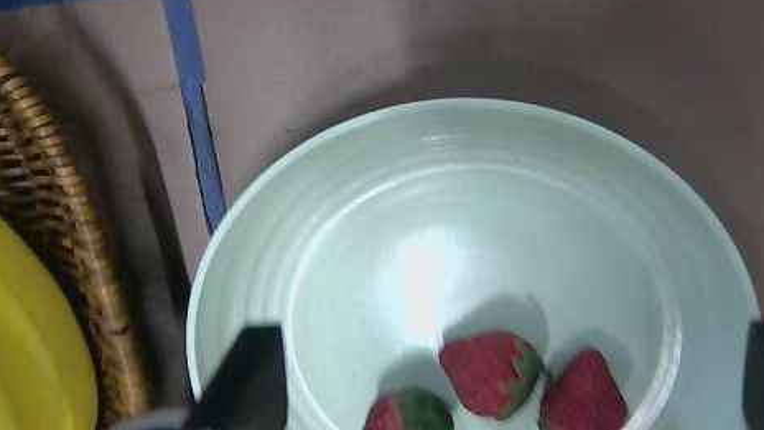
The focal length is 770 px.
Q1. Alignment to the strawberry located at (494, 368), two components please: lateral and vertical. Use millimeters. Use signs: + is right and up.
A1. -1, -54

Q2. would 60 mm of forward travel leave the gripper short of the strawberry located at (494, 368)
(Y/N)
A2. Y

